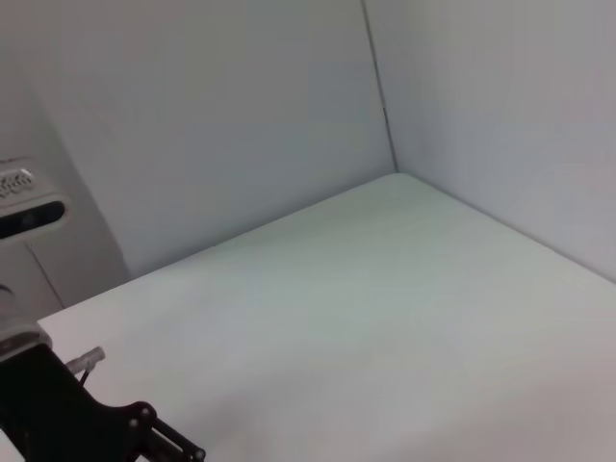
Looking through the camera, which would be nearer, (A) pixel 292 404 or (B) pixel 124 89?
(A) pixel 292 404

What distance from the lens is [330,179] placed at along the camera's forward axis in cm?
80.2

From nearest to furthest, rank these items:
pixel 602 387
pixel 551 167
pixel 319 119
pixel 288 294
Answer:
pixel 602 387
pixel 551 167
pixel 288 294
pixel 319 119

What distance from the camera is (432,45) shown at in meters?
0.620

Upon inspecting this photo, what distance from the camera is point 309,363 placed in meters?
0.520

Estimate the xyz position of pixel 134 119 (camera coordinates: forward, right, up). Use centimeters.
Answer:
(68.3, -21.0, 13.1)

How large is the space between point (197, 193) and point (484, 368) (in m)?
0.431

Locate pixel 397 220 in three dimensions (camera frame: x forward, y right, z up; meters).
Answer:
(0.696, 0.100, 0.014)

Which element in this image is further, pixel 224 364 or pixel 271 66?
pixel 271 66

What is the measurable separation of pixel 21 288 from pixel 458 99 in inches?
34.45

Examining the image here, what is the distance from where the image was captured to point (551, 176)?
52.6 cm

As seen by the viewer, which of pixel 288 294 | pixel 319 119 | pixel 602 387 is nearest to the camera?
pixel 602 387

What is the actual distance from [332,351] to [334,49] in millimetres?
397

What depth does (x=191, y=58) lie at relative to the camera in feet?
2.234

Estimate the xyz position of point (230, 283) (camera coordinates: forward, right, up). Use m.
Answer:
(0.674, -0.097, -0.059)

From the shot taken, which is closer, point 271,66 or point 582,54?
point 582,54

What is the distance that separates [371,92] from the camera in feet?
2.537

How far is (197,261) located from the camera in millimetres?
743

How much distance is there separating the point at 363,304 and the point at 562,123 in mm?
241

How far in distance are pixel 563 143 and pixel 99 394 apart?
48.0cm

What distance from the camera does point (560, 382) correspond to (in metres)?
0.428

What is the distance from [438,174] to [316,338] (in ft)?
0.945

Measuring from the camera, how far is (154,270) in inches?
30.25
